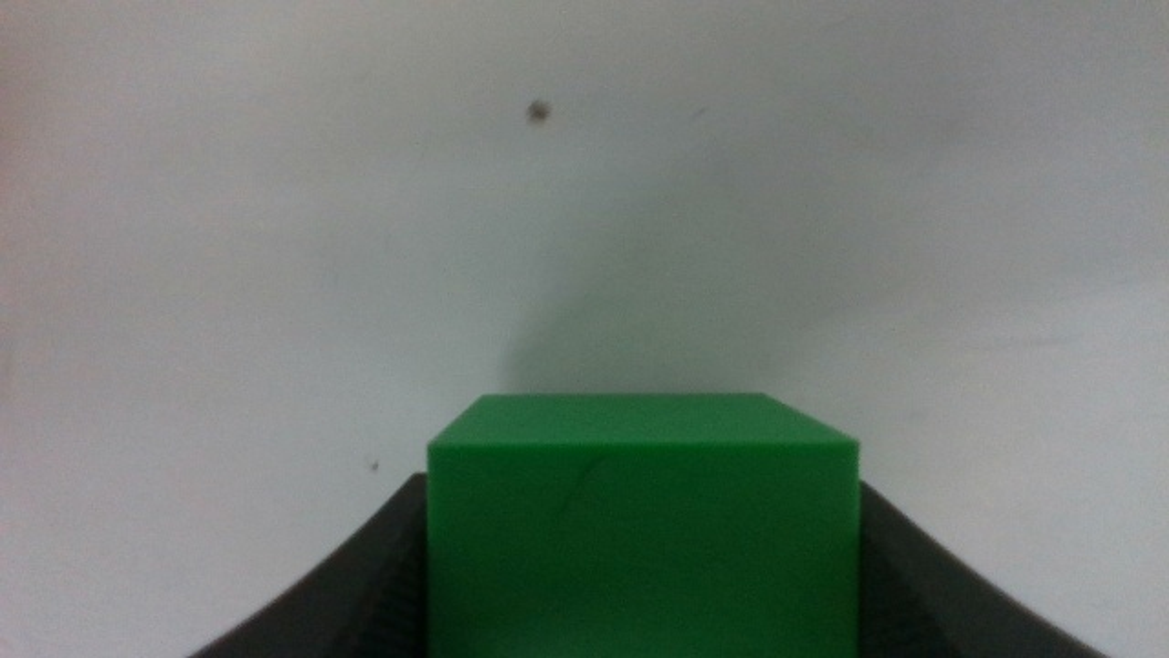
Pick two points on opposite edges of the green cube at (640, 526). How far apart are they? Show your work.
Physical size ~ 5.2 cm
Edges: (430, 526), (857, 526)
Size in pixels = 857 - 430 = 427 px
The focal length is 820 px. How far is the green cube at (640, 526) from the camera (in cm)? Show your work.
Depth = focal length * physical size / size in pixels = 820 * 5.2 / 427 = 10.0 cm
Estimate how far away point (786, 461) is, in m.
0.100
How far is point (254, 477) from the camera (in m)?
0.162
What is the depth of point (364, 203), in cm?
15.9
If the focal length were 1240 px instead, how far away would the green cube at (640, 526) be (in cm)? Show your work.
Depth = focal length * physical size / size in pixels = 1240 * 5.2 / 427 = 15.1 cm
